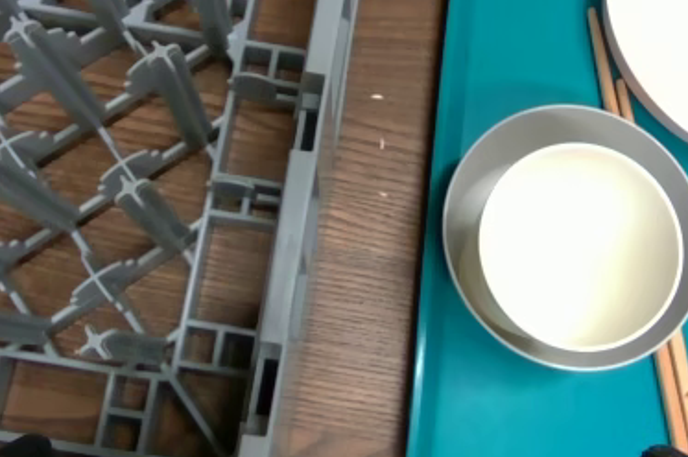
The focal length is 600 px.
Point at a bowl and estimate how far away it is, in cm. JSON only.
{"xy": [561, 152], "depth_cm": 22.3}
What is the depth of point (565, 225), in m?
0.221
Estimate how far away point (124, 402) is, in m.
0.273
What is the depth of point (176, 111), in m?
0.253
